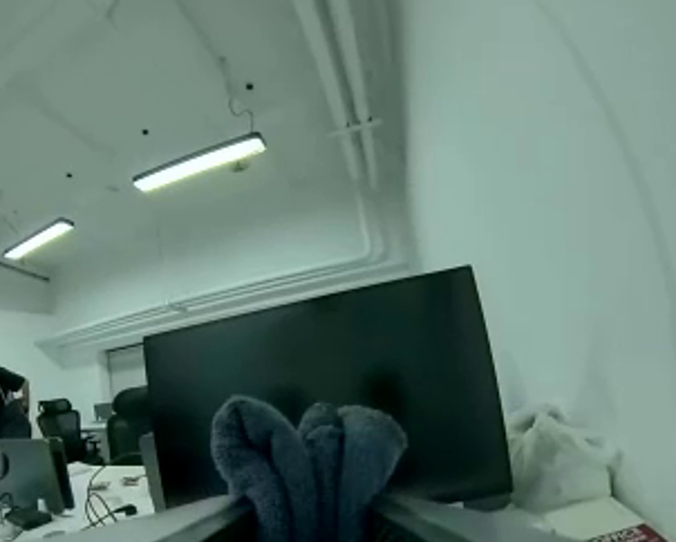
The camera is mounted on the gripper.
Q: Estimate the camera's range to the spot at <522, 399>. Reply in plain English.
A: About 1.05 m from the camera.
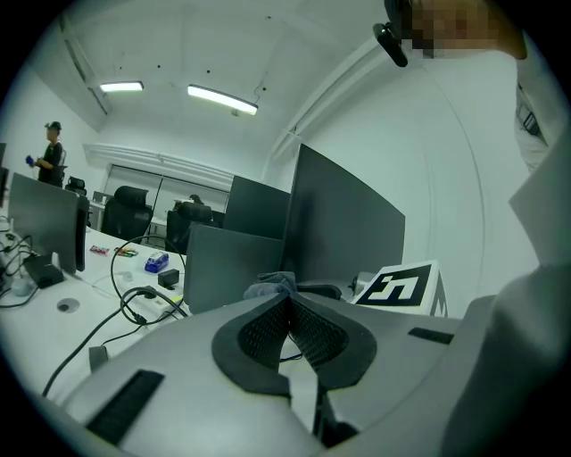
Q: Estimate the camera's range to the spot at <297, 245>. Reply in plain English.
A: About 0.24 m from the camera.
